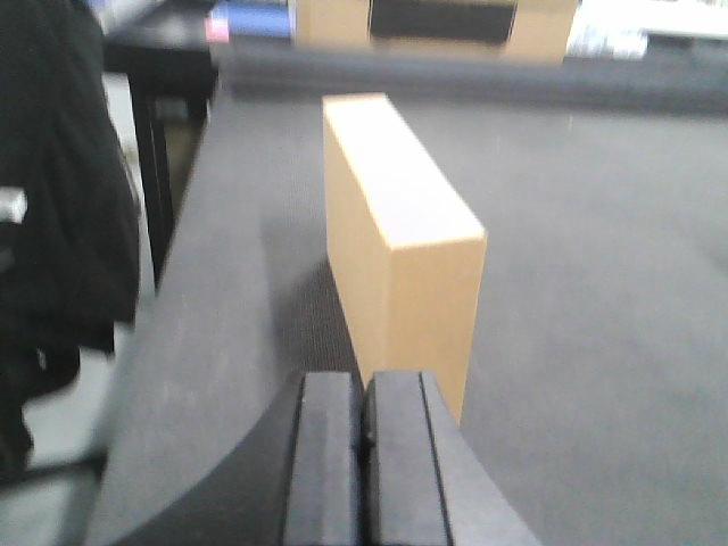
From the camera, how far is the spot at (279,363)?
Somewhere near 412 mm.

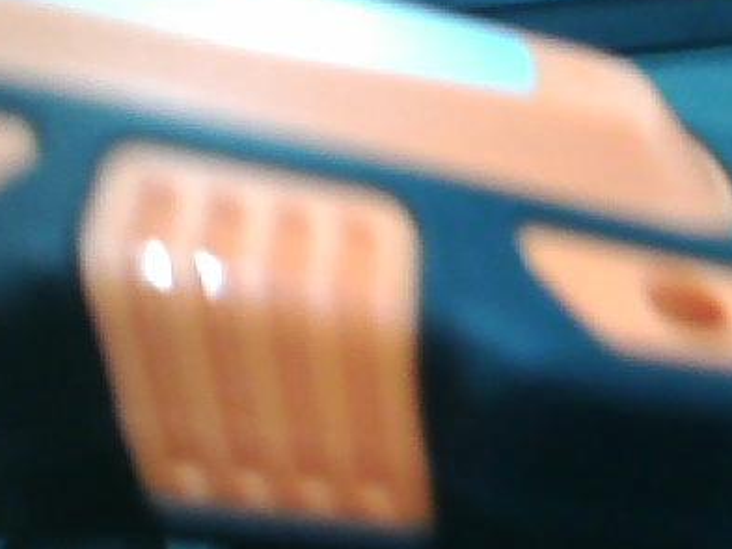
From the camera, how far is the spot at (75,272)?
Somewhere near 52 mm.

